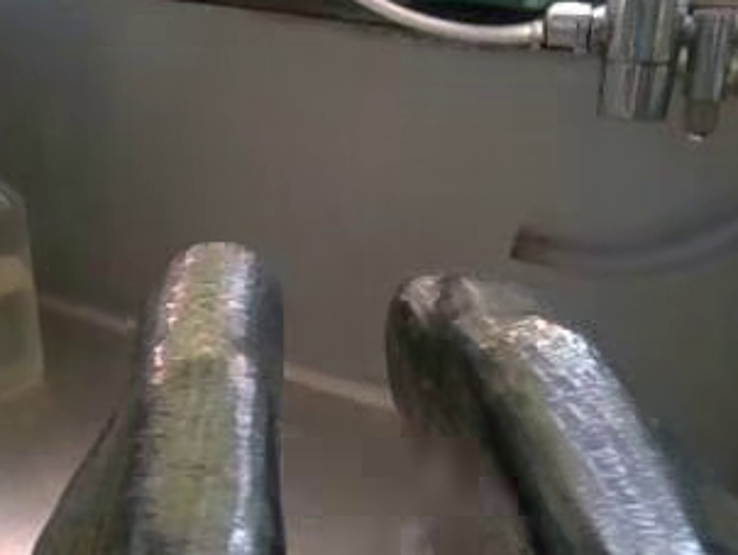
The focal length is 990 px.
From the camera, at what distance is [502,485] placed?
6.8 cm

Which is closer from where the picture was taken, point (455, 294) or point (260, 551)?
point (260, 551)

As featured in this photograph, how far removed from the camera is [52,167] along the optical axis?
1.999ft

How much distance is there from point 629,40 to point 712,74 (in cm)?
2.9

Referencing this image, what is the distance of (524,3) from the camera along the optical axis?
45.1cm

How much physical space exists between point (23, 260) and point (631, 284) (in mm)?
331

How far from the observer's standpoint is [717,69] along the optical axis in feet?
1.075

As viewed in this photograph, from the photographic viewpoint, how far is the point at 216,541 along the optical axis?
0.058 meters

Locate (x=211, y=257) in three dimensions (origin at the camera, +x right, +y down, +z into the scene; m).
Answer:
(-0.014, -0.002, 0.087)

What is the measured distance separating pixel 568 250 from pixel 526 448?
43.3 centimetres

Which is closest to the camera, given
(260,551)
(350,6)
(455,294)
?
(260,551)

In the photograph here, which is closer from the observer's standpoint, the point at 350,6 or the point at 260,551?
the point at 260,551

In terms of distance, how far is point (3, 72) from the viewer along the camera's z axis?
589mm

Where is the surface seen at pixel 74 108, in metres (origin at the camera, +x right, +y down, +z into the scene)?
(-0.180, -0.104, 0.582)

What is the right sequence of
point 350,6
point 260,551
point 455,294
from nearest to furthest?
point 260,551, point 455,294, point 350,6

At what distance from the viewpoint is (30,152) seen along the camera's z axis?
610 millimetres

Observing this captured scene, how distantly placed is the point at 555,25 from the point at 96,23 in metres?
0.310

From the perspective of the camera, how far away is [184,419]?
0.212 ft

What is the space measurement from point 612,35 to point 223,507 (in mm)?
294

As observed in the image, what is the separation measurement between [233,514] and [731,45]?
307 mm

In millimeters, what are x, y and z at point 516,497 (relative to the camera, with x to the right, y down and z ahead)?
(10, 15, 67)

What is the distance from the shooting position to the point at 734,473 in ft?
1.661
